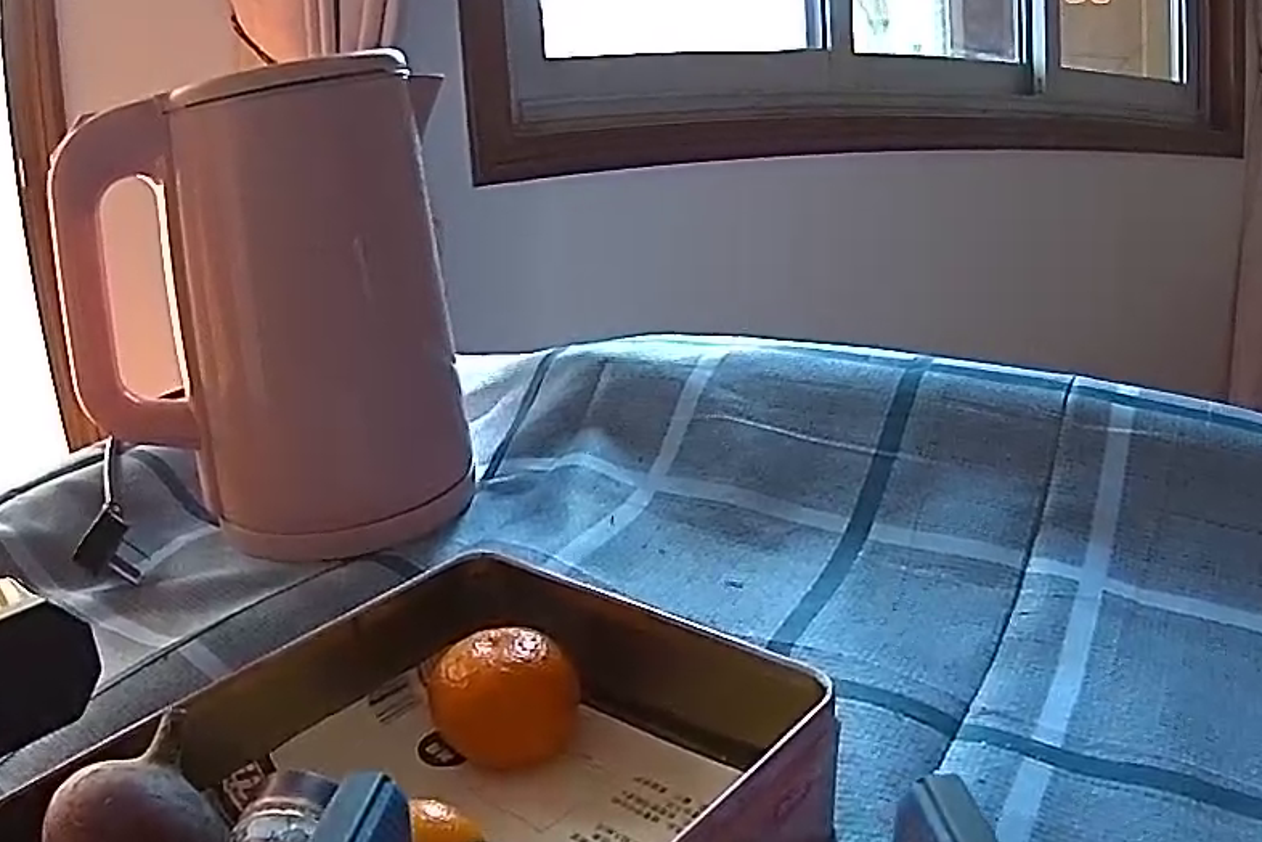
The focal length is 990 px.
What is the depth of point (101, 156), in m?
0.375
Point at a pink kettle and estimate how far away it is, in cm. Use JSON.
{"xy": [318, 410], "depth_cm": 43.3}
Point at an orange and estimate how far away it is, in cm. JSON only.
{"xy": [506, 693], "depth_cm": 29.4}
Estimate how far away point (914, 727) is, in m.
0.308
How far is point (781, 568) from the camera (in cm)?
41.1
